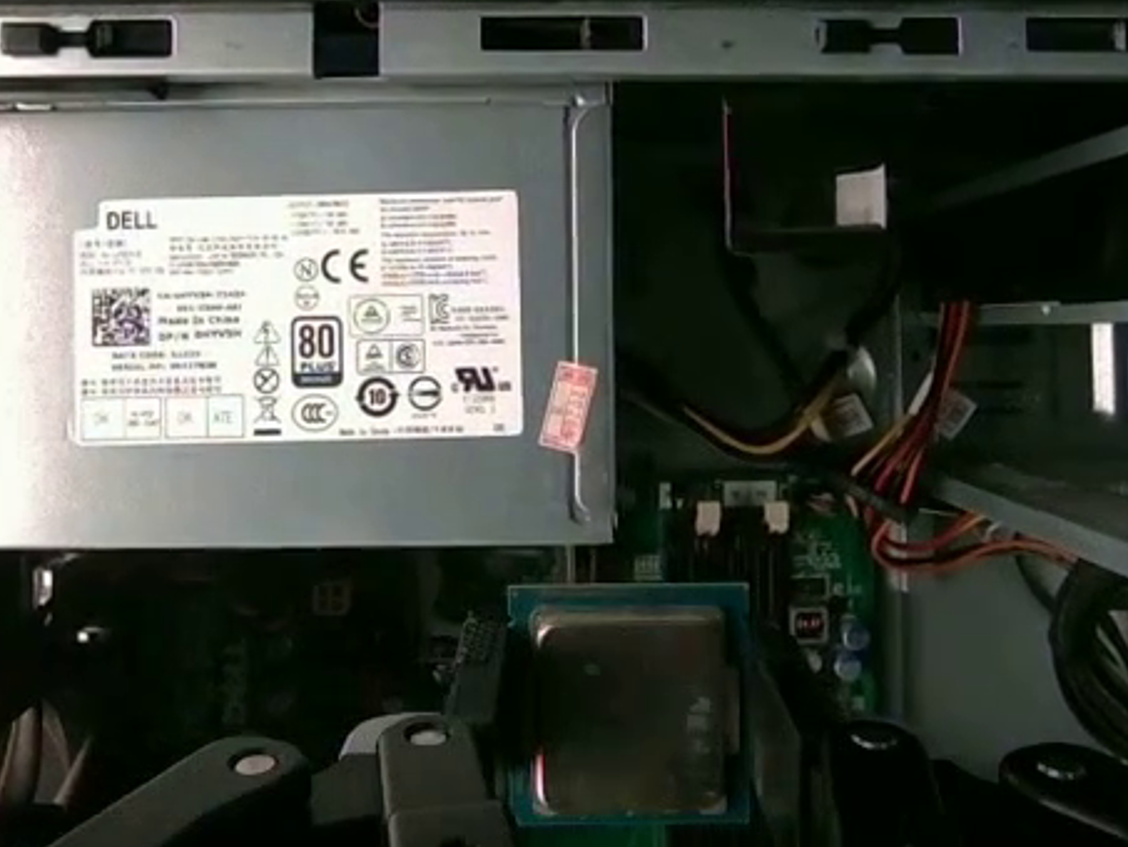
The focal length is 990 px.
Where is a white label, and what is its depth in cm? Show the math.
Pixel: (347, 315)
Edge pixels: (75, 324), (518, 314)
Size in the image = sqrt((518 - 75)^2 + (324 - 314)^2) = 443 px
True size: about 7.6 cm
Depth = focal length * true size / size in the image = 990 * 7.6 / 443 = 17.0 cm
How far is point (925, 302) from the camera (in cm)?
31.2
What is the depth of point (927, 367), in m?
0.315
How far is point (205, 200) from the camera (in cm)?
17.1
